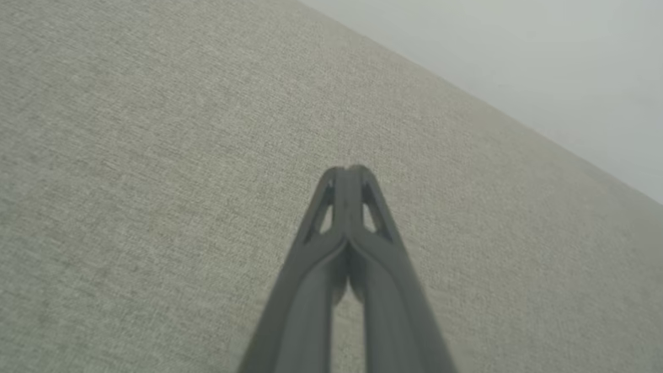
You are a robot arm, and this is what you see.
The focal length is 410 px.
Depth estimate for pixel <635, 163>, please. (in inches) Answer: Maybe 28 inches.
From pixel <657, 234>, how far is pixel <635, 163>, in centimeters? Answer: 38 centimeters or so.
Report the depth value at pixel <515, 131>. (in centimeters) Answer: Around 43 centimeters.
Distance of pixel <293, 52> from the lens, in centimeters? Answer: About 33 centimeters from the camera.
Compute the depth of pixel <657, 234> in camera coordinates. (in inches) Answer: About 17 inches from the camera.
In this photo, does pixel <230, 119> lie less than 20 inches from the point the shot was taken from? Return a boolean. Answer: true
